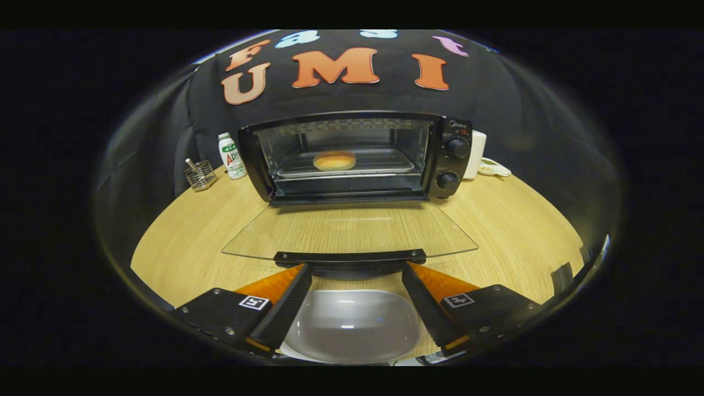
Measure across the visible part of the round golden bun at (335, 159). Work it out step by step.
Actual span ≈ 7.6 cm
Edge pixels: (313, 161), (355, 159)
Span in pixels = √((355 − 313)² + (161 − 159)²) = 42 px
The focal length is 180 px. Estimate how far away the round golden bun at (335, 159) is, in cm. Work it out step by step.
Depth = focal length × actual span ÷ span in pixels = 180 × 7.6 ÷ 42 = 32.6 cm
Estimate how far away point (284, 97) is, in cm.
66.8
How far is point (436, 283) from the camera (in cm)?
10.3
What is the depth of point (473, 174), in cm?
40.2
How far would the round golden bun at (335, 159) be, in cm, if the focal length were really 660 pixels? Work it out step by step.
Depth = focal length × actual span ÷ span in pixels = 660 × 7.6 ÷ 42 = 119.4 cm
